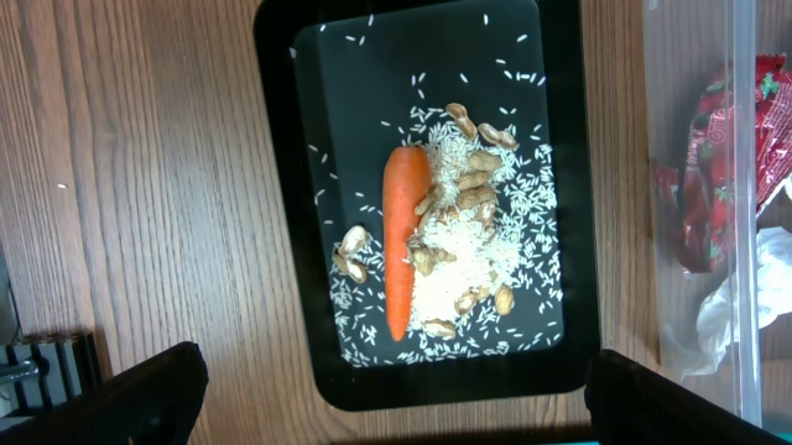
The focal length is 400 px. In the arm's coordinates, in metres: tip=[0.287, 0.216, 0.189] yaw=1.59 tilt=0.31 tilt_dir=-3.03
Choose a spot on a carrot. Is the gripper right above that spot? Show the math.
Carrot: at (408, 174)
Going straight down, the gripper lands at: (403, 239)
Offset right in the picture ≈ 0.003 m
Offset up in the picture ≈ 0.042 m
Picture right, in the arm's axes = (cos(yaw), sin(yaw)) = (cos(1.59), sin(1.59)) = (-0.019, 1.000)
Picture up, in the arm's axes = (-sin(yaw), cos(yaw)) = (-1.000, -0.019)
Move = offset right · picture right + offset up · picture up = 0.003 · (-0.019, 1.000) + 0.042 · (-1.000, -0.019) = (-0.042, 0.002) m
Goal = tip + move = (0.287, 0.216) + (-0.042, 0.002) = (0.245, 0.218) m
Distance to move = √((-0.042)² + 0.002²) = 0.042 m
Lined up (within 0.02 m)? 0.042 ≥ 0.02, so no
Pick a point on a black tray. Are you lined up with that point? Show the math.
Black tray: at (542, 371)
Going straight down, the gripper lands at: (403, 239)
Offset right in the picture ≈ 0.104 m
Offset up in the picture ≈ -0.101 m
Picture right, in the arm's axes = (cos(yaw), sin(yaw)) = (cos(1.59), sin(1.59)) = (-0.019, 1.000)
Picture up, in the arm's axes = (-sin(yaw), cos(yaw)) = (-1.000, -0.019)
Move = offset right · picture right + offset up · picture up = 0.104 · (-0.019, 1.000) + (-0.101) · (-1.000, -0.019) = (0.099, 0.106) m
Goal = tip + move = (0.287, 0.216) + (0.099, 0.106) = (0.386, 0.322) m
Distance to move = √(0.099² + 0.106²) = 0.145 m
Lined up (within 0.02 m)? 0.145 ≥ 0.02, so no
